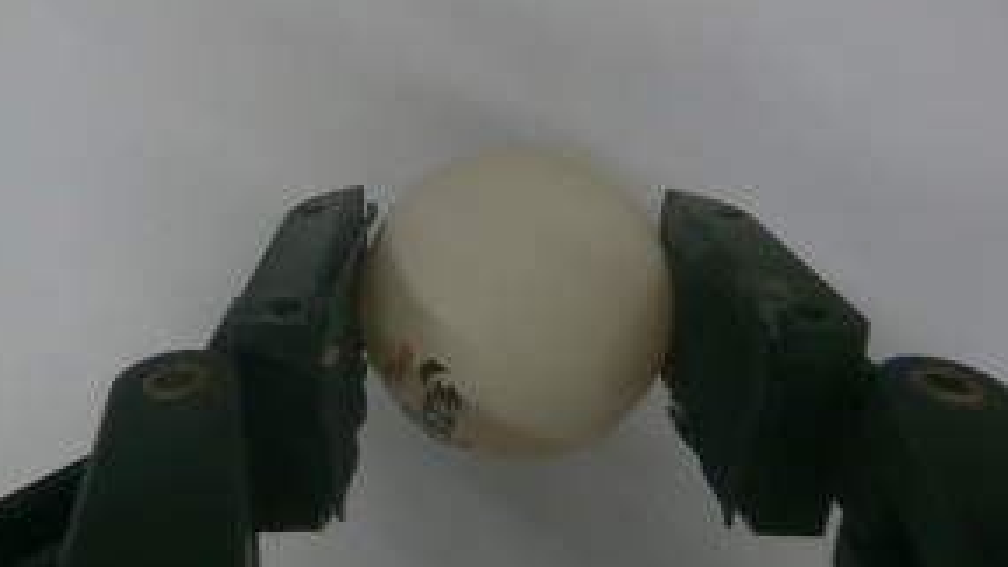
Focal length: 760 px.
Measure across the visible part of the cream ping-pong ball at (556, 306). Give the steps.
Real span ~ 3.6 cm
Opposite edges: (362, 306), (670, 306)
Span in pixels = 670 - 362 = 308 px
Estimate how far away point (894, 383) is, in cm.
6.7
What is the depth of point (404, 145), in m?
0.16
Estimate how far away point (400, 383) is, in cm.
8.4
